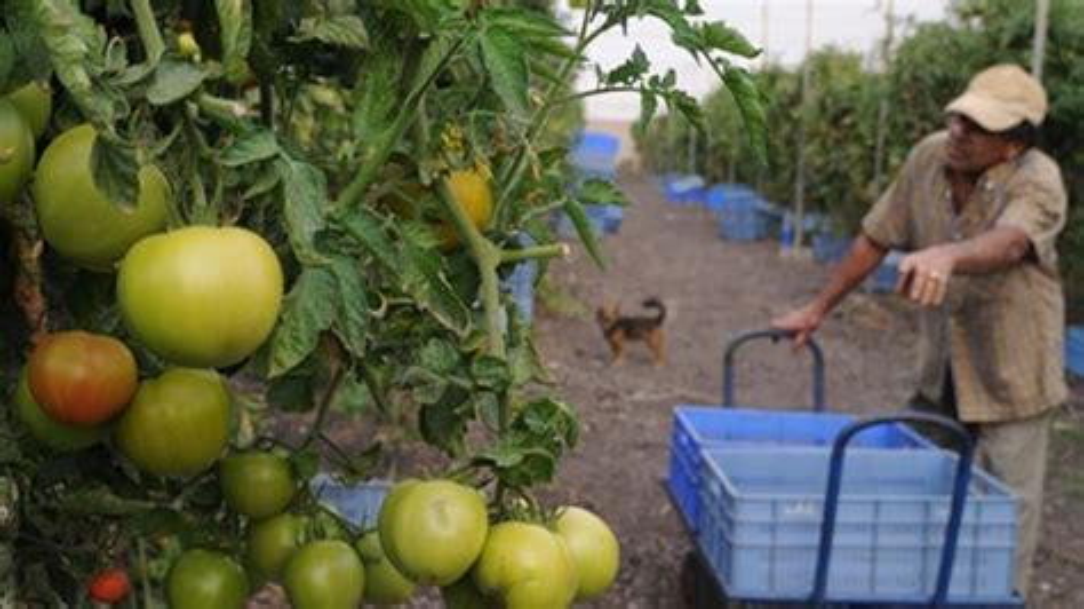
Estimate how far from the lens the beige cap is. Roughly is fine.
4.3 meters

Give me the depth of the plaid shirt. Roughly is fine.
4.4 meters

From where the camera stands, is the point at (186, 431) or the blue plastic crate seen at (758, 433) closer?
The point at (186, 431)

